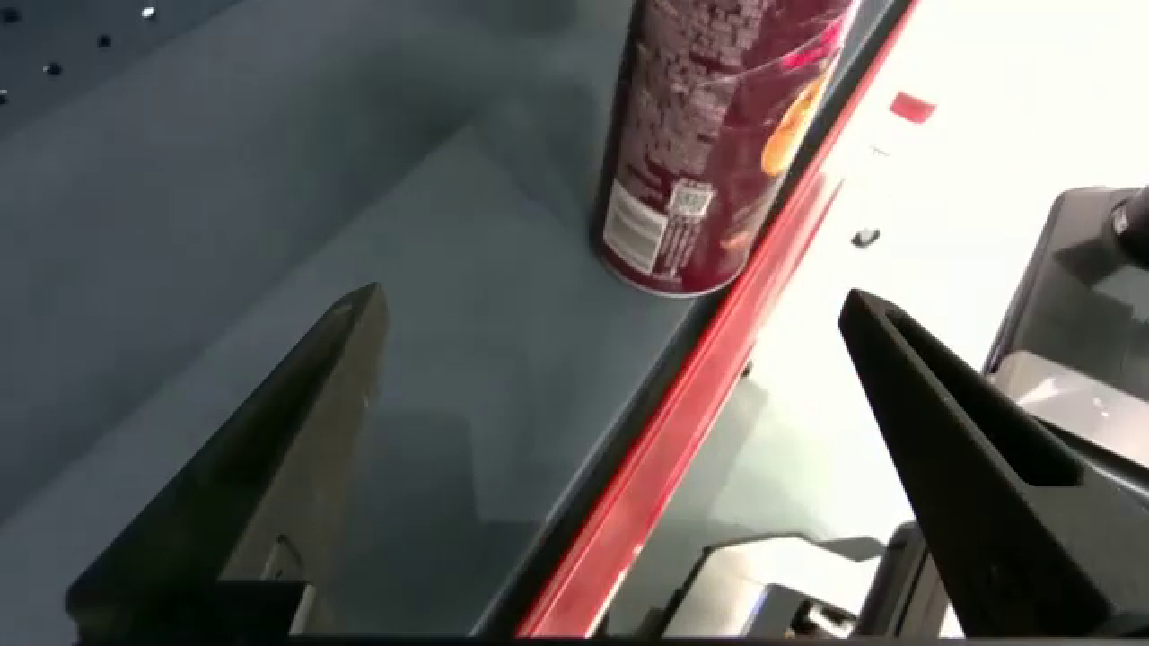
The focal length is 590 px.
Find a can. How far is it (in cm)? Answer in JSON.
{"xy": [731, 60], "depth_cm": 14.9}
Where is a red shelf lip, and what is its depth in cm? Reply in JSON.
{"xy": [568, 609], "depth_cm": 18.7}
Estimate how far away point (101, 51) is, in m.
0.27
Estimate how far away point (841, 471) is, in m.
1.11
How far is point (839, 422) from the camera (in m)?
1.16
